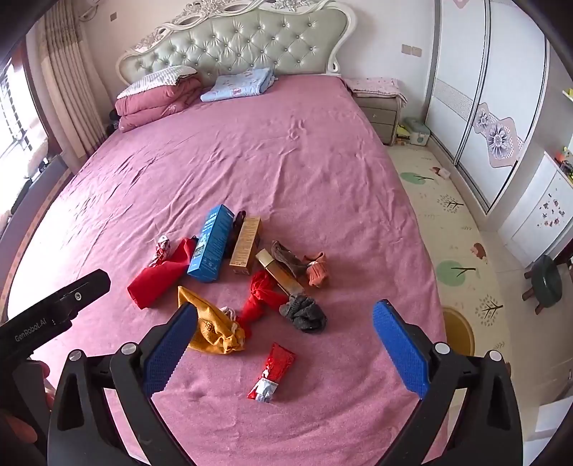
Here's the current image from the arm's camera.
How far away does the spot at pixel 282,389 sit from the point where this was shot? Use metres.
0.300

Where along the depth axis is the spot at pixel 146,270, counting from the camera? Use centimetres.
40.6

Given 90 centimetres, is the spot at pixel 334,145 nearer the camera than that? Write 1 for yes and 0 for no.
1

